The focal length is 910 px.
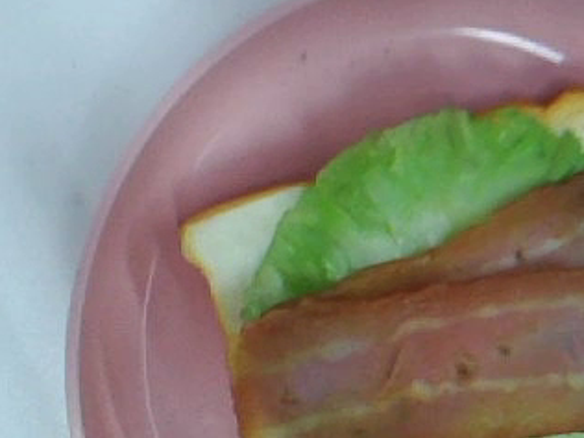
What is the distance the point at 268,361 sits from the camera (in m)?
0.231

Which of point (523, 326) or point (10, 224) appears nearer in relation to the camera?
point (523, 326)

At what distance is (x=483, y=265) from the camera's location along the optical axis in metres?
0.237

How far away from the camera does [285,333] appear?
231mm

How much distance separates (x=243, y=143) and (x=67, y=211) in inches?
2.14

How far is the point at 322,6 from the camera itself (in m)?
0.237

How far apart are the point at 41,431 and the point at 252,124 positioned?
106mm

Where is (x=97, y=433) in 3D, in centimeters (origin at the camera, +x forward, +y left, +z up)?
(24.0, 5.1, -5.6)

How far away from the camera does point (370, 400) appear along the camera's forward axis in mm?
233

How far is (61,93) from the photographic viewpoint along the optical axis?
260mm

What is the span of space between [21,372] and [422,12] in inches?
5.96

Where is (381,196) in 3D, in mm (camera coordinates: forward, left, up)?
(235, -23, 6)

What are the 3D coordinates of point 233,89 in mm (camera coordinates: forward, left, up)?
(243, 15, 35)

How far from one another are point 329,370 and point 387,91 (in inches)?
3.24

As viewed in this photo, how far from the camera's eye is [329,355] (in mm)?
231

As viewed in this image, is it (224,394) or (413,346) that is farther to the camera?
(224,394)

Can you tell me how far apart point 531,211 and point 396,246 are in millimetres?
36

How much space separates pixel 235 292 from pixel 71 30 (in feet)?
0.292

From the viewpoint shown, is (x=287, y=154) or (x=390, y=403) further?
(x=287, y=154)

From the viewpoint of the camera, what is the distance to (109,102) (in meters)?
0.261

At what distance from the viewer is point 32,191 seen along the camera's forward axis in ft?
0.856
